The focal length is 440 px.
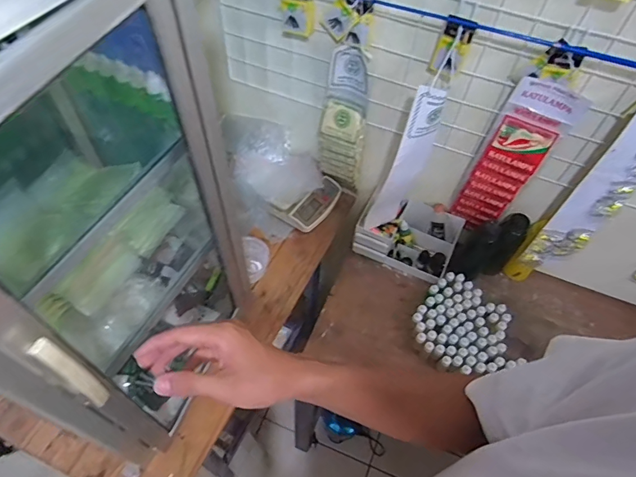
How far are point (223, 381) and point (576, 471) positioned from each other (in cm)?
28.6

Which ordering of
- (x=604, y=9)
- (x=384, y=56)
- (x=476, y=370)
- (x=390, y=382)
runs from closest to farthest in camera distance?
(x=390, y=382) < (x=604, y=9) < (x=384, y=56) < (x=476, y=370)

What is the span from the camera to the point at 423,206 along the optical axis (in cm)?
105.0

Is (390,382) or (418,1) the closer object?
(390,382)

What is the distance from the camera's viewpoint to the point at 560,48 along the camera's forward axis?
654 mm

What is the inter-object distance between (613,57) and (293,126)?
0.62 m

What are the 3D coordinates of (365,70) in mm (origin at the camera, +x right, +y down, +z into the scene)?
(91, -319, 836)

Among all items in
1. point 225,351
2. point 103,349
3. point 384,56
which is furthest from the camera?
point 384,56

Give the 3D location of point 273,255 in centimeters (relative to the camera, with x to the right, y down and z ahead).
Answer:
(-9.7, 3.6, 96.0)

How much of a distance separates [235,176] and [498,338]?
2.201 ft

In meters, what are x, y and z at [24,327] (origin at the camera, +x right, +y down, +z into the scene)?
(-0.236, 0.072, 0.354)

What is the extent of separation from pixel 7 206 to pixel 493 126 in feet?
2.65

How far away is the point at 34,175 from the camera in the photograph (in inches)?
25.86

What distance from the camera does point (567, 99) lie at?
2.364 feet

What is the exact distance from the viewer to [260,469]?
4.588 ft

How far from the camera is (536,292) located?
102.7 cm

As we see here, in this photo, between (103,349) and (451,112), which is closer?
(103,349)

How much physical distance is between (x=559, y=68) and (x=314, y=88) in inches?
17.93

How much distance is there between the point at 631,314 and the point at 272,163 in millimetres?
887

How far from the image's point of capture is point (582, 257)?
3.043 ft

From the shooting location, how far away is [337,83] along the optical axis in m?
0.88

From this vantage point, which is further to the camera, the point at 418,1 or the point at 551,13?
the point at 418,1

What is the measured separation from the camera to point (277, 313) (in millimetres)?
909
